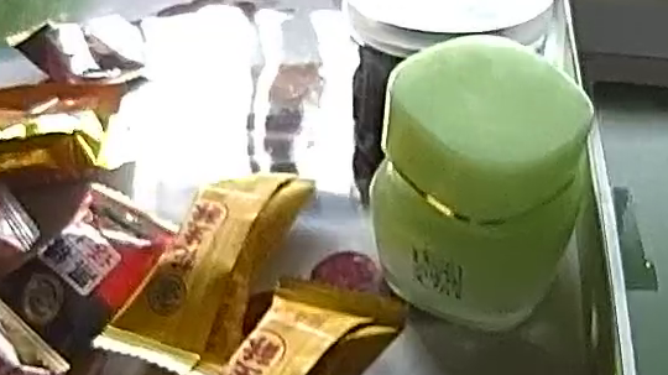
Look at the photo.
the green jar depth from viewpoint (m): 0.17
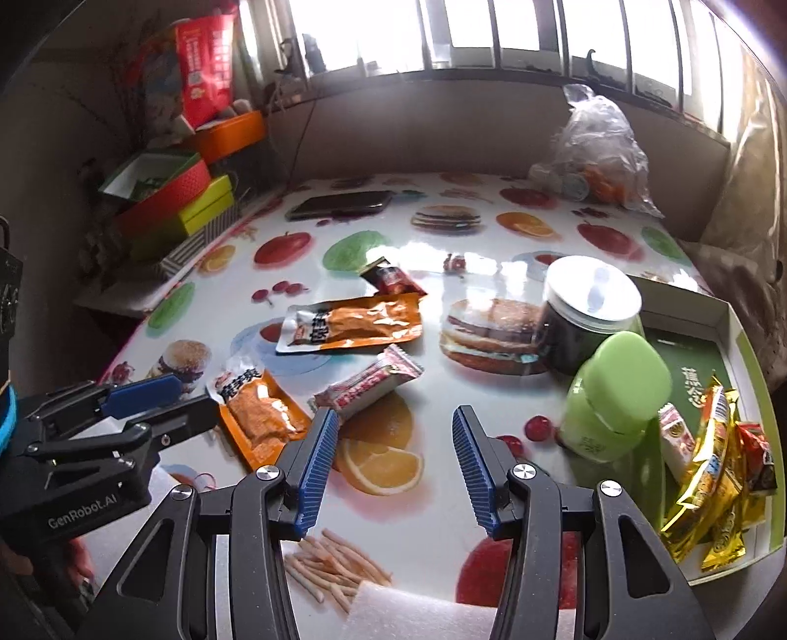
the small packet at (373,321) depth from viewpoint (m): 0.24
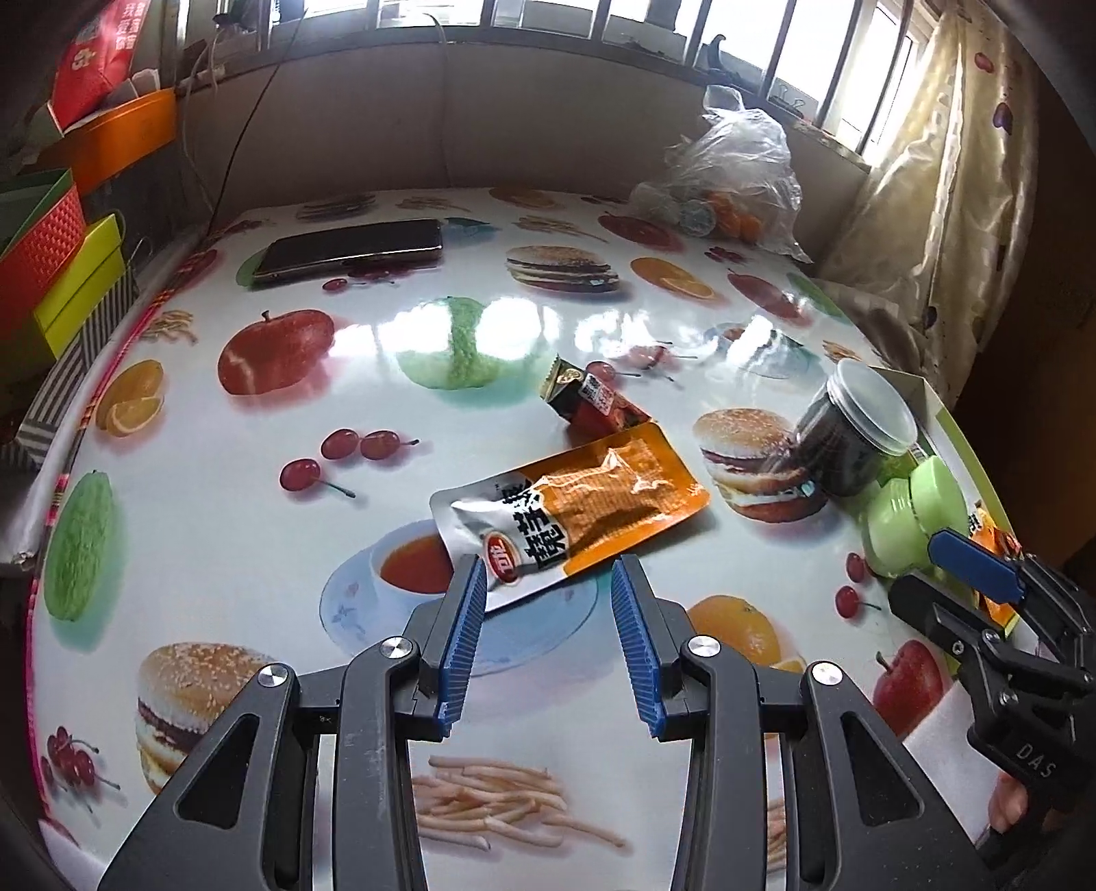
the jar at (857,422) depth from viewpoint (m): 0.18
